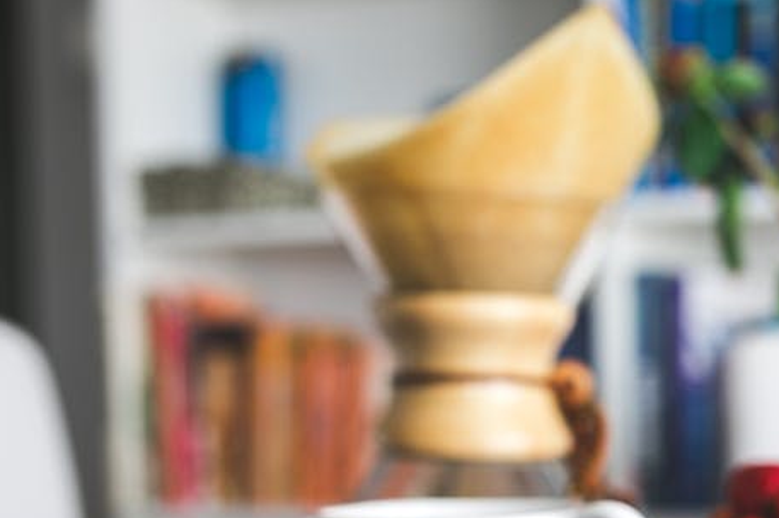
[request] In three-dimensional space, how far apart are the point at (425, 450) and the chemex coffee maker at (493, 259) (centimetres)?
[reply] approx. 9.5 cm
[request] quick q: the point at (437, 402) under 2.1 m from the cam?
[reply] yes
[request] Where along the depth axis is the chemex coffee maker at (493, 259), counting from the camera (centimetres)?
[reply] approx. 95.7 cm
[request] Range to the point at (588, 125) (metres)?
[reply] approx. 0.971 m
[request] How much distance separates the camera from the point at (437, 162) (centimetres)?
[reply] approx. 91.6 cm
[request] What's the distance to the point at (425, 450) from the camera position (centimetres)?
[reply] approx. 91.3 cm
